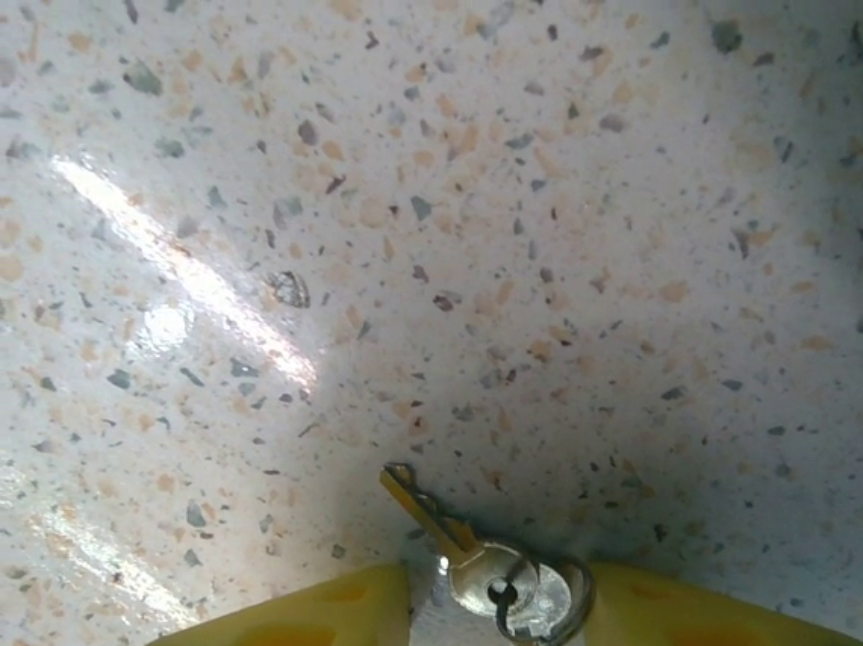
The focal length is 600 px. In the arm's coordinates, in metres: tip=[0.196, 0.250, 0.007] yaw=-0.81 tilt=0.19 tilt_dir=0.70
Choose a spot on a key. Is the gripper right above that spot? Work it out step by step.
Key: at (483, 574)
Going straight down, the gripper lands at: (495, 589)
Gap right in the image ≈ -0.002 m
Gap up in the image ≈ 0.005 m
Image right, in the arm's axes = (cos(yaw), sin(yaw)) = (cos(-0.81), sin(-0.81)) = (0.689, -0.724)
Image up, in the arm's axes = (-sin(yaw), cos(yaw)) = (0.724, 0.689)
Move = gap right × image right + gap up × image up = -0.002 × (0.689, -0.724) + 0.005 × (0.724, 0.689) = (0.002, 0.005) m
Goal = tip + move = (0.196, 0.250) + (0.002, 0.005) = (0.198, 0.255) m
Length of the move = √(0.002² + 0.005²) = 0.005 m
Lined up (within 0.02 m)? 0.005 < 0.02, so yes
